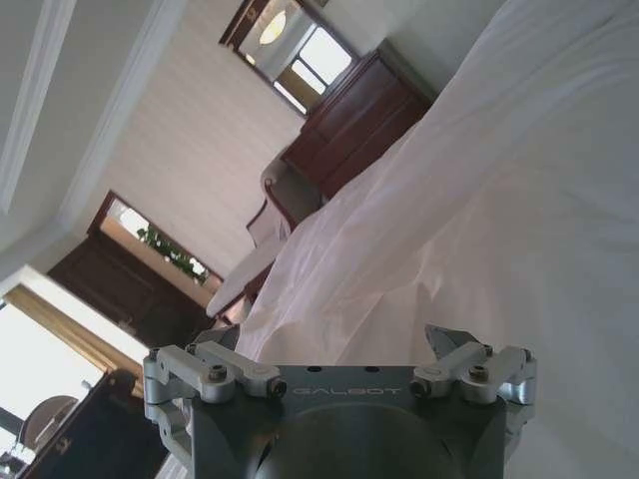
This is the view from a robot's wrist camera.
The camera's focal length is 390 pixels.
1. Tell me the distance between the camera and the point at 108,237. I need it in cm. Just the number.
484
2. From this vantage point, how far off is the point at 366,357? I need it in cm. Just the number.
31
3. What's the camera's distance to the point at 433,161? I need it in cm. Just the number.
51
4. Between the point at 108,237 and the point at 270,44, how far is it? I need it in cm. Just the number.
320
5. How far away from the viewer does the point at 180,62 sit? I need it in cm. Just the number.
335
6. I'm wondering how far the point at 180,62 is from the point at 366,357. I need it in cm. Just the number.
366
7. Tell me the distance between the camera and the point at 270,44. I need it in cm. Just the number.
307
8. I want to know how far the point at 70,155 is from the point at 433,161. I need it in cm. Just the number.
428
